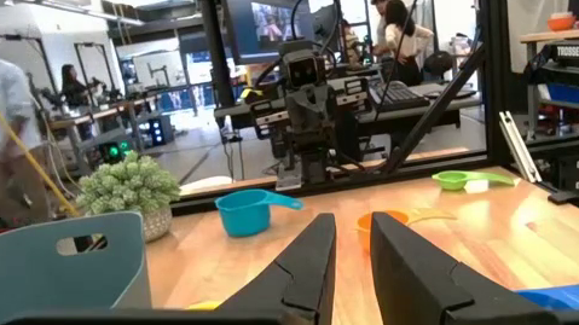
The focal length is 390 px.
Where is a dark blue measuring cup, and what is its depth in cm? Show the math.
Position in the image: (244, 205)
Edges: (223, 221), (290, 197)
Size in pixels = sqrt((290 - 223)^2 + (221 - 197)^2) = 71 px
Real size ≈ 11.2 cm
Distance from the camera = focal length * real size / size in pixels = 390 * 11.2 / 71 = 61.5 cm
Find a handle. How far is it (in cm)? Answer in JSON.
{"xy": [276, 199], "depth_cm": 62.1}
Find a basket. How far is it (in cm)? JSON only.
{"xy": [7, 278], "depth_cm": 43.2}
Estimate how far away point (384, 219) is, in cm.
10.3
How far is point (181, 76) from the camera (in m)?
4.76
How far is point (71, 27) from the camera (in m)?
4.46
